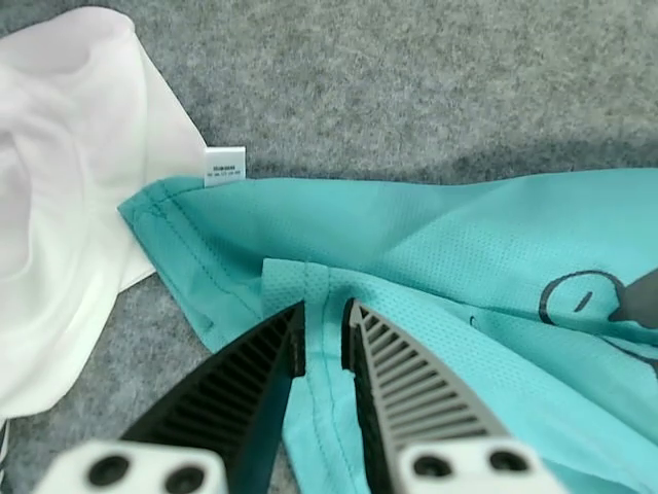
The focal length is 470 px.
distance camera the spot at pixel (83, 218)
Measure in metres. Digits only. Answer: 0.157
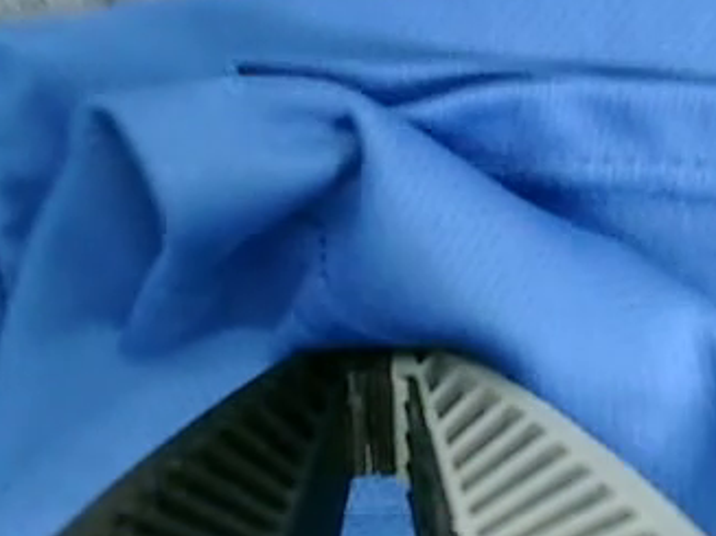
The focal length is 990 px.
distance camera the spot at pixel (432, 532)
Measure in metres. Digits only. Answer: 0.108
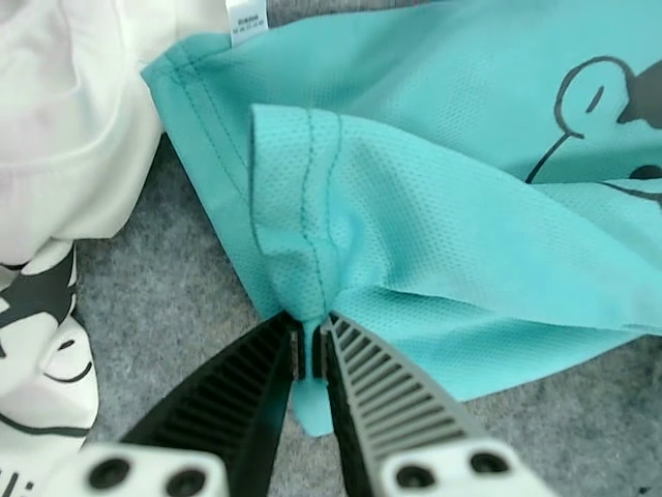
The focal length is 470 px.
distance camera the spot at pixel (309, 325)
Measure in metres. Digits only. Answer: 0.129
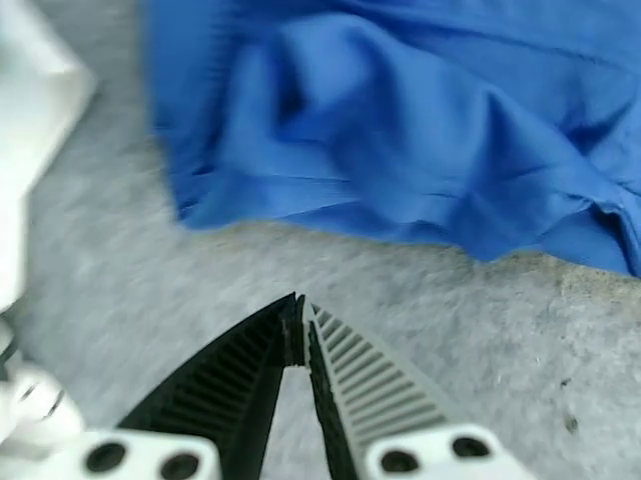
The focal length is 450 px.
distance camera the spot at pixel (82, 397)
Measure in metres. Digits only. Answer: 0.194
